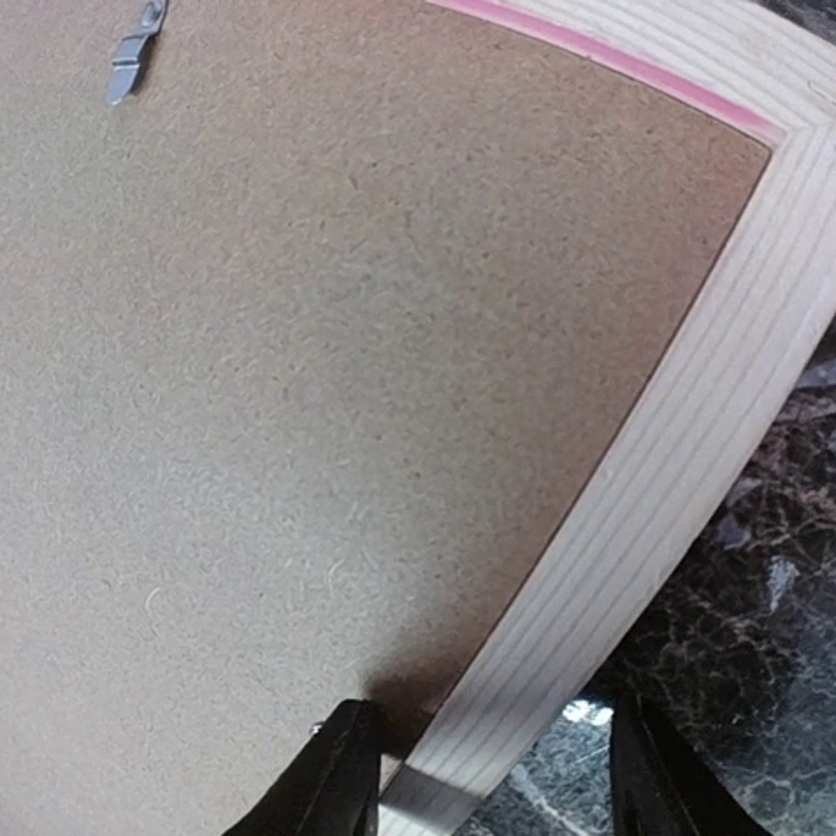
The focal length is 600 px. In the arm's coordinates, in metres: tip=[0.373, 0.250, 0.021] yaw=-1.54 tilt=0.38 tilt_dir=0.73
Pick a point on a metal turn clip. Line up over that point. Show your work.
Metal turn clip: pixel (130, 60)
Spot straight below the gripper: (499, 724)
Error right in the picture ~ -0.072 m
Error up in the picture ~ 0.123 m
Picture right, in the arm's axes = (cos(yaw), sin(yaw)) = (cos(-1.54), sin(-1.54)) = (0.031, -1.000)
Picture up, in the arm's axes = (-sin(yaw), cos(yaw)) = (1.000, 0.031)
Move = error right * picture right + error up * picture up = -0.072 * (0.031, -1.000) + 0.123 * (1.000, 0.031) = (0.121, 0.076) m
New position = tip + move = (0.373, 0.250) + (0.121, 0.076) = (0.494, 0.326) m
Distance to move = sqrt(0.121**2 + 0.076**2) = 0.143 m
Already lined up (within 0.02 m)? 0.143 >= 0.02, so no
